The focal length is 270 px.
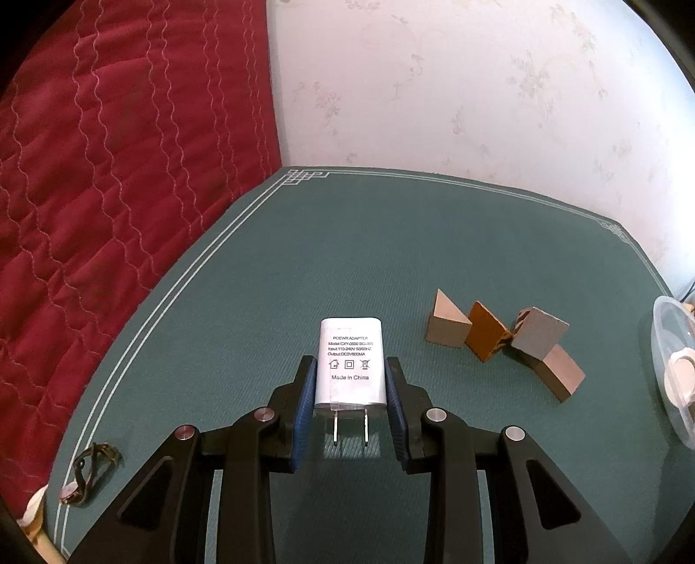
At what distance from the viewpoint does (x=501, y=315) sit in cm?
20.4

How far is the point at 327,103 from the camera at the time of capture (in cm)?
43.8

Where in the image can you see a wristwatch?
(89, 475)

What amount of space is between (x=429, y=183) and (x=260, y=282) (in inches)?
12.68

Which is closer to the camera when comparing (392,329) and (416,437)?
(416,437)

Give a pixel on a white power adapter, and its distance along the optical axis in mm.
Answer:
(351,362), 111 mm

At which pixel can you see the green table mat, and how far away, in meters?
(261, 278), 0.253 meters

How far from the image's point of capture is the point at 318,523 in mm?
104

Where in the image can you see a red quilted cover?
(109, 174)

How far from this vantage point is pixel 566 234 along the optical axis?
300mm

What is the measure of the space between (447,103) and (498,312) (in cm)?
40.5

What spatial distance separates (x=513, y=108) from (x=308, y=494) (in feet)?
1.962

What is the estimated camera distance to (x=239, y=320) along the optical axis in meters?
0.214

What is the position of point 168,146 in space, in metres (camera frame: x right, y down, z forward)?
(-0.216, -0.178, 0.234)

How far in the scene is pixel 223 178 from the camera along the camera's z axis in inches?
13.59

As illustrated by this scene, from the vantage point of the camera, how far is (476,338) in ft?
0.568

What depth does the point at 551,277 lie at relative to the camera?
234mm

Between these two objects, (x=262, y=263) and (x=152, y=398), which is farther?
(x=262, y=263)

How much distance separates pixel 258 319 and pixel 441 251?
19.4 cm

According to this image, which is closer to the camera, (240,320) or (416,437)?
(416,437)

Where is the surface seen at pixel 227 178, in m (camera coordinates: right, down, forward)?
(-0.183, -0.177, 0.354)
